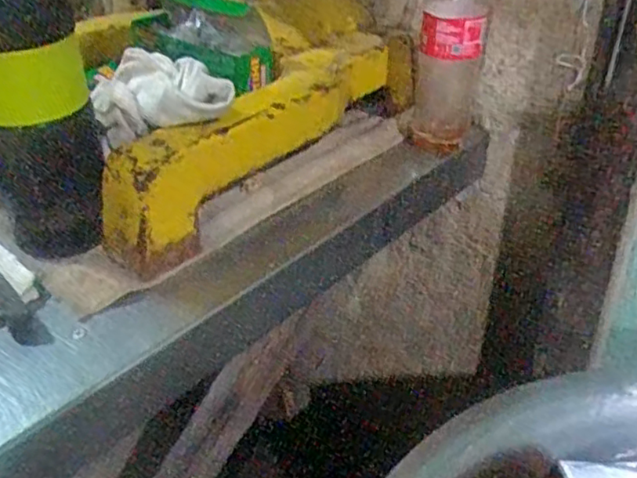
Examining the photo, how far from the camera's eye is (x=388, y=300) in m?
0.89

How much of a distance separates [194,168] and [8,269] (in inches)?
5.70

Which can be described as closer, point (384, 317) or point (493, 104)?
point (493, 104)

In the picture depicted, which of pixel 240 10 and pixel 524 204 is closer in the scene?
pixel 240 10

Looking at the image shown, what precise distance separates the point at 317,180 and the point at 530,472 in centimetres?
28.2

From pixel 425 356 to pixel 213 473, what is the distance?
36.0 cm

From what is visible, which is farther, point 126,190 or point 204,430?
point 204,430

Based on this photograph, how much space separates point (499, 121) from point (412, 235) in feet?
0.66

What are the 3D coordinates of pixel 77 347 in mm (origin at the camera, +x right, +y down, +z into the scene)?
(-148, 66, 380)

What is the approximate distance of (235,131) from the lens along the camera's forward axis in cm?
44.4

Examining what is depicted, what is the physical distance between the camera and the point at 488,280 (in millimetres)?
731

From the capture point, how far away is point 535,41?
563 millimetres

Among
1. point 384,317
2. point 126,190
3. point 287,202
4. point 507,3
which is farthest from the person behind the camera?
point 384,317

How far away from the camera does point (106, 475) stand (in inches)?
31.60

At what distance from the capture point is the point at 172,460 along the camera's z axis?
62.8 cm

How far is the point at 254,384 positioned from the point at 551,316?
0.31m

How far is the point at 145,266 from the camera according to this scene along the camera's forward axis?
423 mm

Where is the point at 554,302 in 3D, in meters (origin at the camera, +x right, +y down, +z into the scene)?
(0.235, 0.064, 0.634)

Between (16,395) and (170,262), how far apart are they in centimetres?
13.2

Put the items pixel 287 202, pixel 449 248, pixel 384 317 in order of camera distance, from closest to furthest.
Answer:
pixel 287 202, pixel 449 248, pixel 384 317

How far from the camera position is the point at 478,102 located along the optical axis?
0.63 metres

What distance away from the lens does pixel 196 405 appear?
2.084 ft

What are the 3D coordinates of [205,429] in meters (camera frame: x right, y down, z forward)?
(-0.113, 0.191, 0.628)
